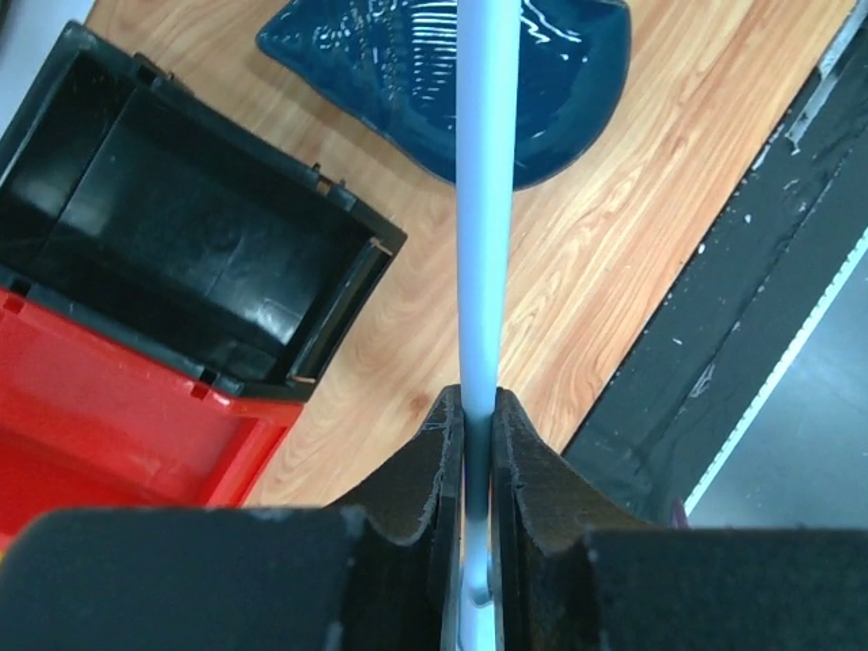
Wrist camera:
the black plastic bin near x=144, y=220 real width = 11.8 cm
